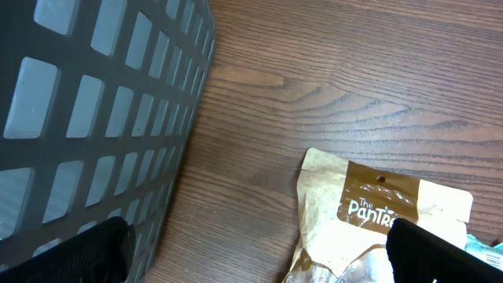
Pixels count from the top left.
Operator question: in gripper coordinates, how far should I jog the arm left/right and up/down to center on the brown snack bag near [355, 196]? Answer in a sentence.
Go 0.098 m right and 0.080 m down.

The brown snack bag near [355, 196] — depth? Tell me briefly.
Roughly 0.241 m.

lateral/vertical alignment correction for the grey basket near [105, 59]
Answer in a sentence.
Adjust 0.063 m left and 0.056 m up.

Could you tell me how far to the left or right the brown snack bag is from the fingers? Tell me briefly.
Something like 0.098 m right.

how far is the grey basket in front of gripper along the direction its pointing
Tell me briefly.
0.045 m or so.

